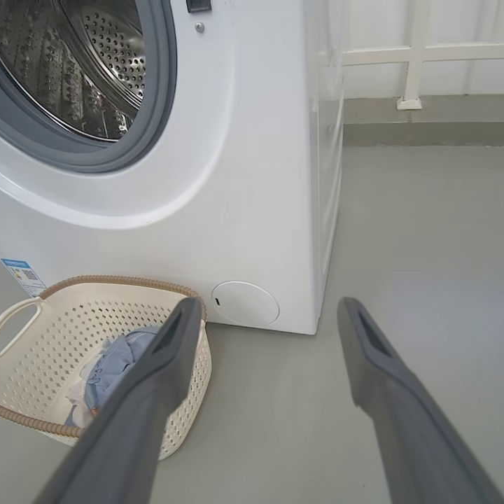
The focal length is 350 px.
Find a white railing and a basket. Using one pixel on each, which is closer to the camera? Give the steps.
White railing: pixel (418, 53), depth ≈ 92.3 cm
Basket: pixel (94, 309), depth ≈ 55.7 cm
Comparison: 55.7 < 92.3
Answer: basket
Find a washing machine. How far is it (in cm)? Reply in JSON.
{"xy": [144, 152], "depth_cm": 40.9}
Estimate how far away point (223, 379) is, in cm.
51.1
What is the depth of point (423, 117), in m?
0.968
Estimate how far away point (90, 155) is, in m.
0.425
